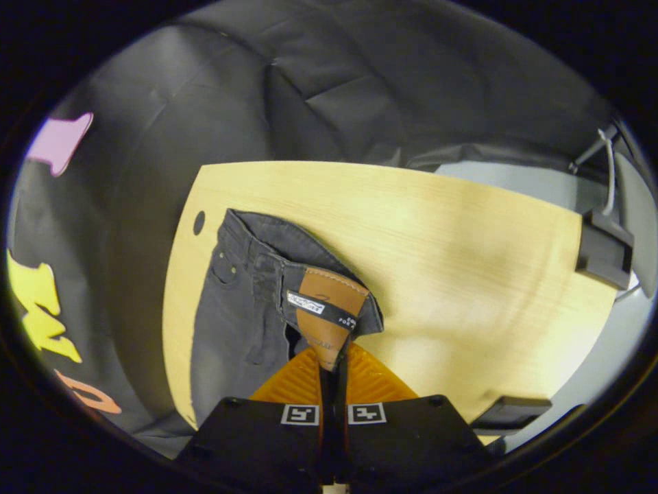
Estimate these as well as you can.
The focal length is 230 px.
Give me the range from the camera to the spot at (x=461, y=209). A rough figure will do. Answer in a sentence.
Looking through the camera, the spot at (x=461, y=209) is about 18cm away.
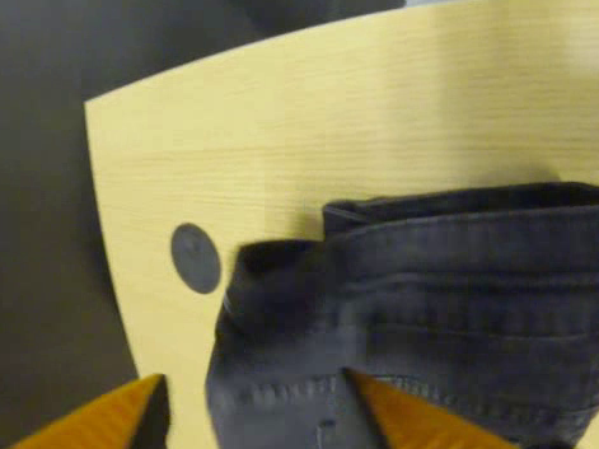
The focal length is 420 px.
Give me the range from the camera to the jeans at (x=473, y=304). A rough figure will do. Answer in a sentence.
Looking through the camera, the jeans at (x=473, y=304) is about 16cm away.
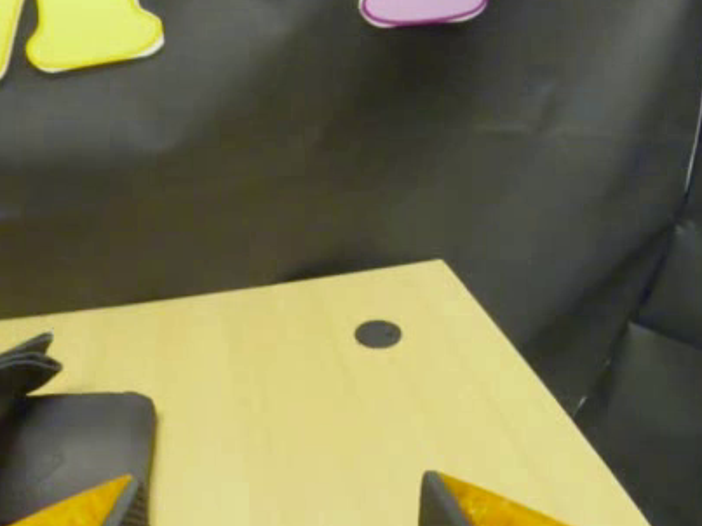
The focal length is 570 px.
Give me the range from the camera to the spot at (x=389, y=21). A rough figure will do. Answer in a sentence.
Looking through the camera, the spot at (x=389, y=21) is about 46cm away.
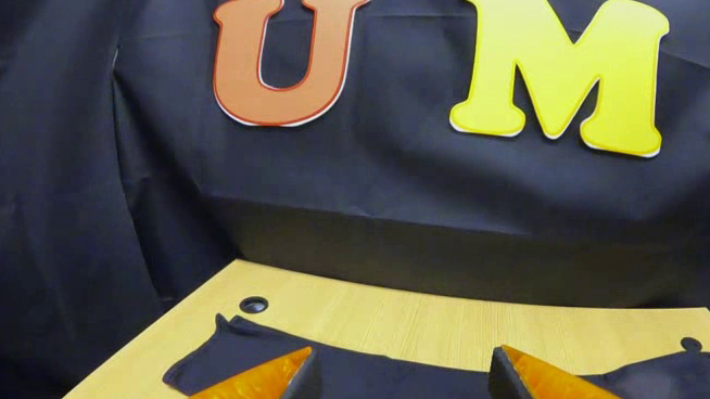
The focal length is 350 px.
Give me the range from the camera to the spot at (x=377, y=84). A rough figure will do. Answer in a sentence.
Looking through the camera, the spot at (x=377, y=84) is about 28cm away.
